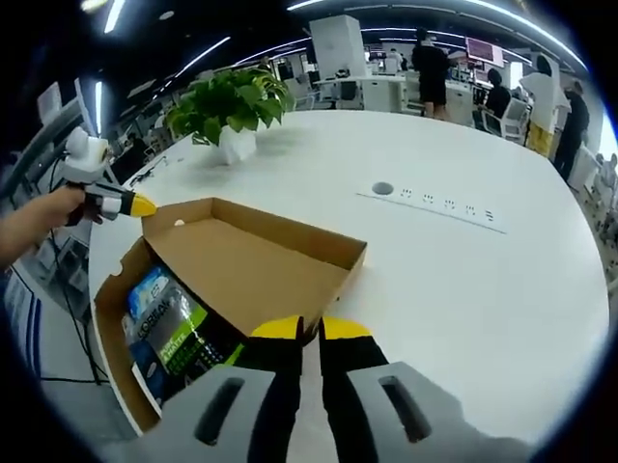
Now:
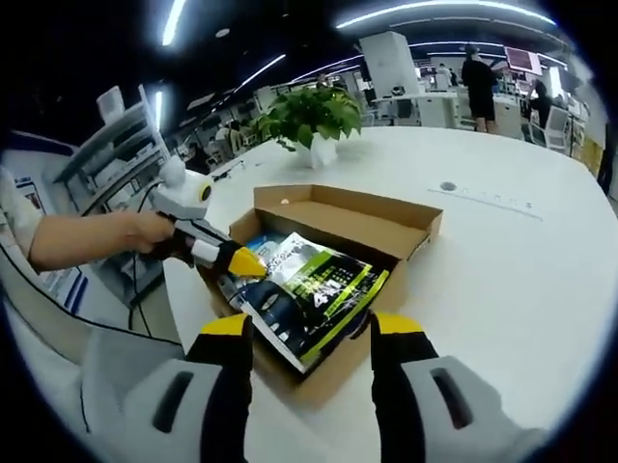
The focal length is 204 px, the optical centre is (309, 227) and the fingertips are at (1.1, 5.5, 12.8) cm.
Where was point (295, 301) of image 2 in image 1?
[170, 377]
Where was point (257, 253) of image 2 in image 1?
[150, 291]
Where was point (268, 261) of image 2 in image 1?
[151, 312]
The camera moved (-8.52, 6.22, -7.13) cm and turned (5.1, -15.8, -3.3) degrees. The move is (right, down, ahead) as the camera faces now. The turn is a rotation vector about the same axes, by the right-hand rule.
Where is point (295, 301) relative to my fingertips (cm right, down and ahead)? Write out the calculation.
Same point in image 1: (170, 377)
Lens distortion: too large to triangulate
Depth ≈ 20.2 cm
Right of the camera ≈ -1.5 cm
Down from the camera ≈ 7.7 cm
Offset = (right, down, depth) - fingertips = (-1.5, 7.7, 20.2) - (1.1, 5.5, 12.8) = (-2.6, 2.2, 7.4) cm
Between the fingers? no
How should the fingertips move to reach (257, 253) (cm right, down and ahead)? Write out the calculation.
Same point in image 1: (150, 291)
Lens distortion: too large to triangulate
Depth ≈ 35.2 cm
Right of the camera ≈ -9.4 cm
Down from the camera ≈ 4.5 cm
Offset = (right, down, depth) - fingertips = (-9.4, 4.5, 35.2) - (1.1, 5.5, 12.8) = (-10.5, -1.0, 22.4) cm
Between the fingers? no
